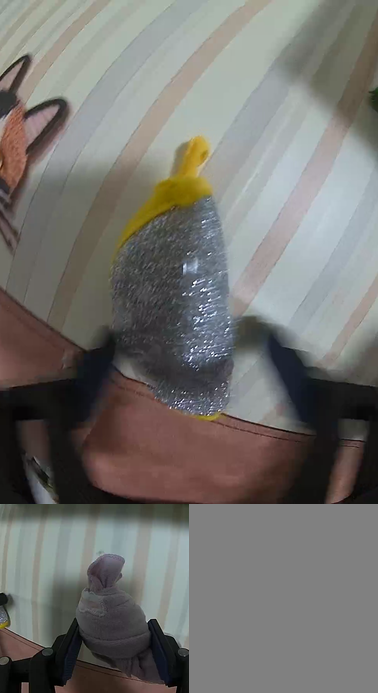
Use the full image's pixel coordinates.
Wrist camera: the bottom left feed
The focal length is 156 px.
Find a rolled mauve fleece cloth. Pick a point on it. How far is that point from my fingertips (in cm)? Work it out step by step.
Where the fingertips would meet: pixel (117, 624), depth ~ 12.9 cm
Rolled mauve fleece cloth: pixel (110, 613), depth ~ 9.3 cm
Forward = object depth - fingertip depth = 9.3 - 12.9 = -3.6 cm
Right of the fingertips ~ -0.4 cm
Down from the fingertips ~ -1.7 cm
Straight-line distance = sqrt(forward**2 + right**2 + down**2) = sqrt((-3.6)**2 + (-0.4)**2 + (-1.7)**2) = 4.0 cm
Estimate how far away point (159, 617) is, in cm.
17.3
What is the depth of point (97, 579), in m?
0.10
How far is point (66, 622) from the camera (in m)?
0.20
